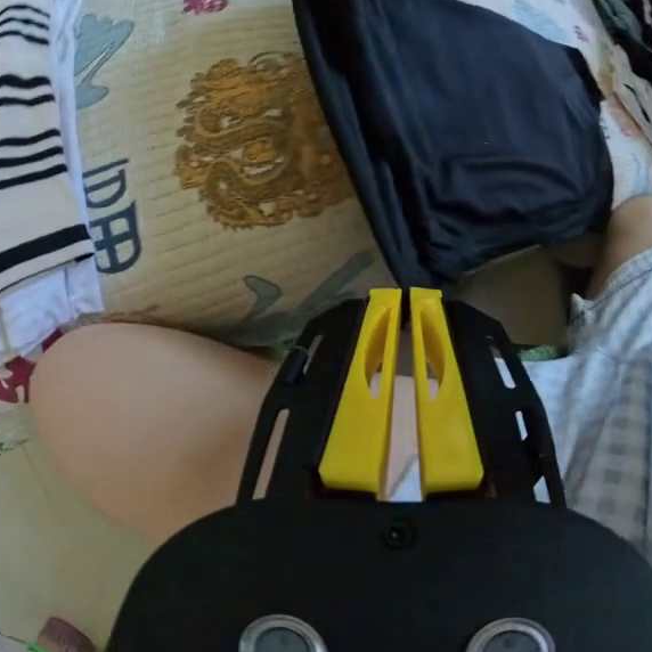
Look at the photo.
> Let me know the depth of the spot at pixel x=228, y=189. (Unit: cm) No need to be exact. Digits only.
24
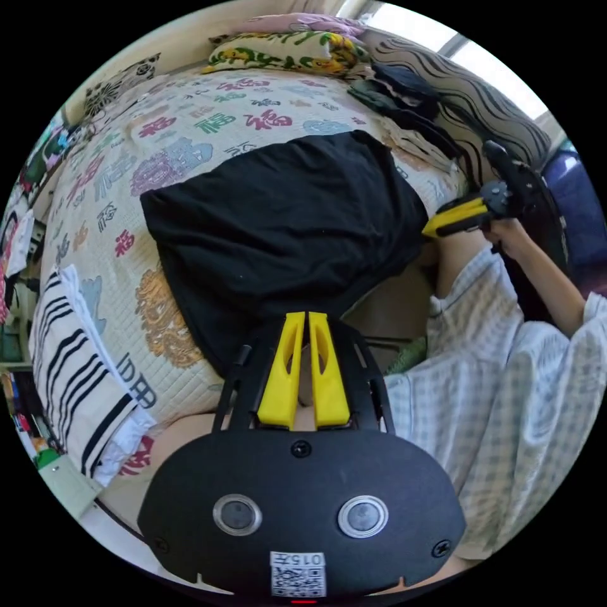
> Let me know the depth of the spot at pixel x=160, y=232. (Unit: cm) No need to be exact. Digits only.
19
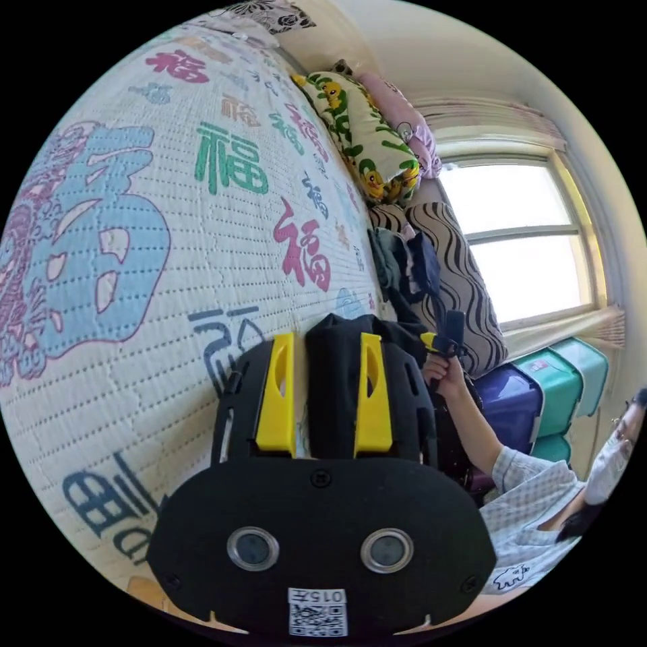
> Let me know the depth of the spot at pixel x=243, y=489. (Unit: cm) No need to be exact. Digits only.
4
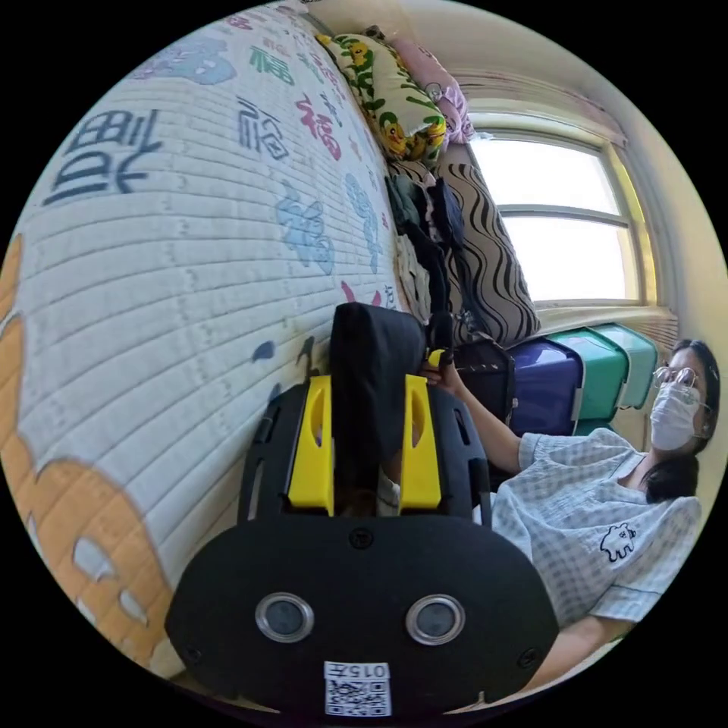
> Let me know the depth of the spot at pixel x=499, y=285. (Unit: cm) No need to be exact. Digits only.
87
